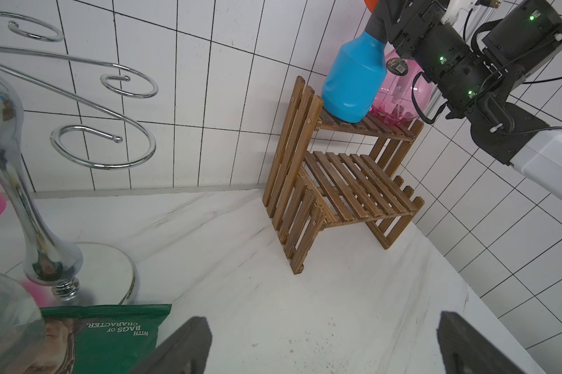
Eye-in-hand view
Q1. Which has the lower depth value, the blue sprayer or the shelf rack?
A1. That would be the blue sprayer.

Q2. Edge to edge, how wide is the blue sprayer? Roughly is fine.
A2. I'd say 9 cm.

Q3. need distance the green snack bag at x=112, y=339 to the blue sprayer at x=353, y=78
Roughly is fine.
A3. About 46 cm, straight-line.

